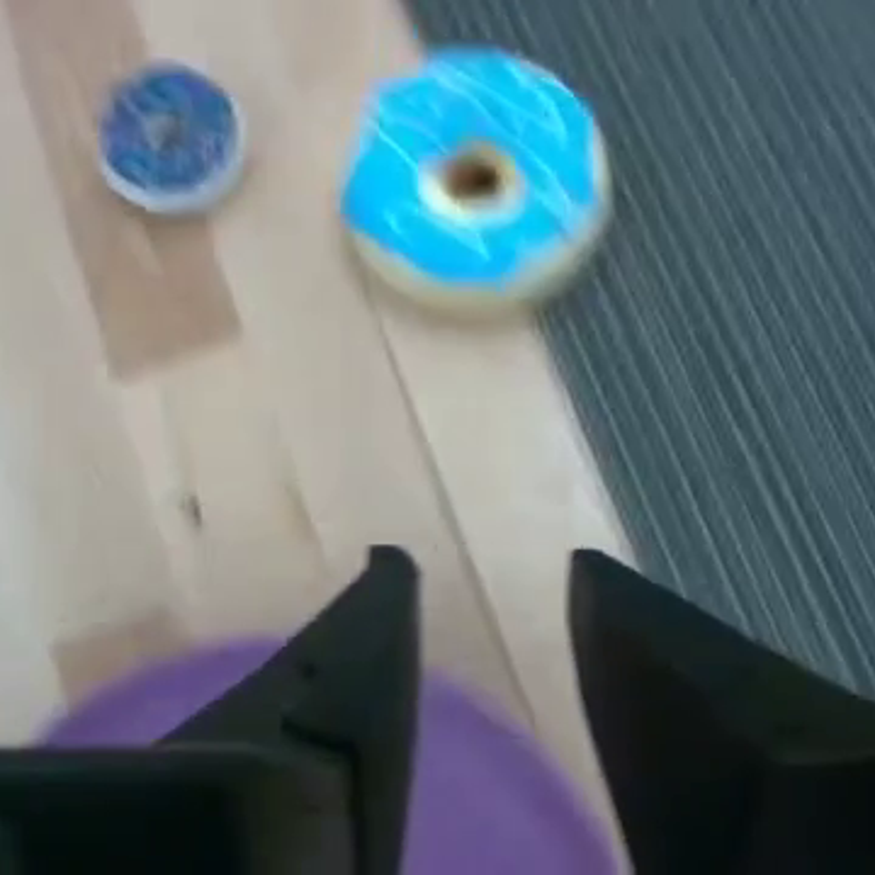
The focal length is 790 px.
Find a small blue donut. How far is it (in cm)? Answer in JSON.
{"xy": [171, 125], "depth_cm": 25.6}
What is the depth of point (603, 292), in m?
0.254
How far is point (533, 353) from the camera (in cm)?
25.1
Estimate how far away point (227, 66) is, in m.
0.276
